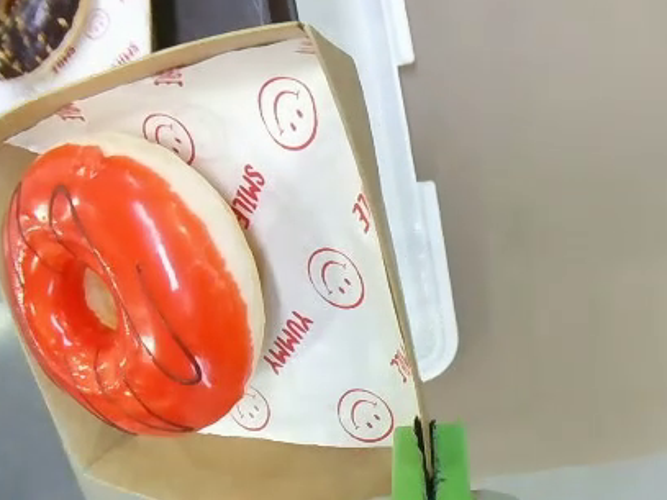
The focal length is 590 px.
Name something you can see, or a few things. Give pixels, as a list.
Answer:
- glossy red-glazed donut (133, 286)
- shallow brown cardboard tray (223, 466)

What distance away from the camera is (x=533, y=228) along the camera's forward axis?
0.51m

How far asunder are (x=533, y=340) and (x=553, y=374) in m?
0.04

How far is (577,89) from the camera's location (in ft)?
1.59

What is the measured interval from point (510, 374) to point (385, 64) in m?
0.30

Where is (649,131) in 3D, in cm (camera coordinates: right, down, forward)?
(28.2, -11.1, 47.8)

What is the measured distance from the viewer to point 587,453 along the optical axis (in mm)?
549

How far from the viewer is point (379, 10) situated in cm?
46.4

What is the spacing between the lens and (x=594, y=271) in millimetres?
514

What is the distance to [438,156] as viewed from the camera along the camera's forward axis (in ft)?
1.65

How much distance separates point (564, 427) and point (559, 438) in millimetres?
13

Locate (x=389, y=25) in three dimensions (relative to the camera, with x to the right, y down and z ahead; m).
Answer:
(0.044, -0.185, 0.465)

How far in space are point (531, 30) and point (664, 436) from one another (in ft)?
1.41

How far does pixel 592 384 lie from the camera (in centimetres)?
53.6

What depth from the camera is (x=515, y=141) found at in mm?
497
